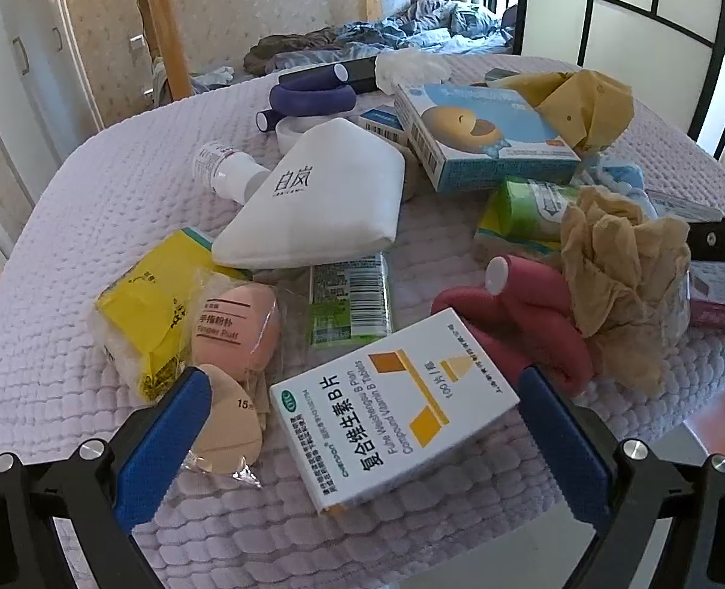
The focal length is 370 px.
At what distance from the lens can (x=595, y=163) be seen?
0.605ft

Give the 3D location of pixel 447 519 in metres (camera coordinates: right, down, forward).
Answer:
(0.033, 0.089, 0.122)

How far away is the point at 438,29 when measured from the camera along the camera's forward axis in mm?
1865

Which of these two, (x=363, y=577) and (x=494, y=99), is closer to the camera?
(x=363, y=577)

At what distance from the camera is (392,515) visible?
124mm

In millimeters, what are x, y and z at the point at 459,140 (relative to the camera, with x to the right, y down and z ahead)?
(46, -72, 160)

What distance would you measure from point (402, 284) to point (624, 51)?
1.298 meters

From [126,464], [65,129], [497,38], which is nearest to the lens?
[126,464]

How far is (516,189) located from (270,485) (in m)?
0.169

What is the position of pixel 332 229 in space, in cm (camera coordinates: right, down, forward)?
(-1.1, -2.4, 13.8)

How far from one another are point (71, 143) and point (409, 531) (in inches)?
69.15

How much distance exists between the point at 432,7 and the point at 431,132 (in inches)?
115.09

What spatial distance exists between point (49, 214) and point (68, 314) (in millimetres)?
172

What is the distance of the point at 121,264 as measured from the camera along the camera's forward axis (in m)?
0.224

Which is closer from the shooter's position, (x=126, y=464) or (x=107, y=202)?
(x=126, y=464)

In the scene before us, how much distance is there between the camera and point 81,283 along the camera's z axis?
0.708 feet

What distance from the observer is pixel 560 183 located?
6.60 inches

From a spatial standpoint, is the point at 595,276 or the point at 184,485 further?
the point at 184,485

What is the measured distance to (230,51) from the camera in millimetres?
2079

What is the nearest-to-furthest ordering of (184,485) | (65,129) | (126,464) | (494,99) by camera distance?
(126,464) → (184,485) → (494,99) → (65,129)

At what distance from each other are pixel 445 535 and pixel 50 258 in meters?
0.348

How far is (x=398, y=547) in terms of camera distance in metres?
0.118

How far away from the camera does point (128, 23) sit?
4.918ft
